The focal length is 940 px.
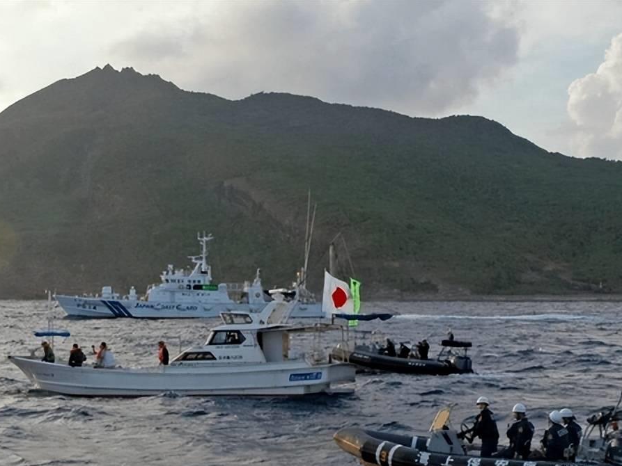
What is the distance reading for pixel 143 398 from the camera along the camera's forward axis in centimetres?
3242

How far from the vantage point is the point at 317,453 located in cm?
2487

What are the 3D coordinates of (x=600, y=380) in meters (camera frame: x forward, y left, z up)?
(40.22, -12.14, -6.20)

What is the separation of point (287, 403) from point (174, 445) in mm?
6979

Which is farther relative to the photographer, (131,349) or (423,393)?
(131,349)

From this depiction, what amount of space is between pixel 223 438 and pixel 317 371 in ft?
22.4

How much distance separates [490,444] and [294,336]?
140 feet

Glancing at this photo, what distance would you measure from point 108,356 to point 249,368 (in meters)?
5.42

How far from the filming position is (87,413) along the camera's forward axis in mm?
30056

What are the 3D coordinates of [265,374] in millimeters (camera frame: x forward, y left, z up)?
(32525, 1572, -4919)

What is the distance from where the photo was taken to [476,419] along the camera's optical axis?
2095cm

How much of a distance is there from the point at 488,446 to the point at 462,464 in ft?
5.19

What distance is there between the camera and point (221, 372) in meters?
32.3

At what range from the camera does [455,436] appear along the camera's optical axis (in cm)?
2075

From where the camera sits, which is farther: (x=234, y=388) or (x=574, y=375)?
(x=574, y=375)

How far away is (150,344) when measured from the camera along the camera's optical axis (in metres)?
57.3

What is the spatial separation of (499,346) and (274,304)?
26.3m

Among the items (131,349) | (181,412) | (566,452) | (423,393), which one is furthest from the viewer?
(131,349)

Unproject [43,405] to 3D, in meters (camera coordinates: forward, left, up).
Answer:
(31.67, 9.14, -5.90)

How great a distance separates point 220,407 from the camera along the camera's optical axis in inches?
1224

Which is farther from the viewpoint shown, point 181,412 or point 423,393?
point 423,393

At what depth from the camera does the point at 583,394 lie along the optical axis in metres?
36.0

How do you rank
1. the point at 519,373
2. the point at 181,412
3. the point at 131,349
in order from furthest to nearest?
1. the point at 131,349
2. the point at 519,373
3. the point at 181,412
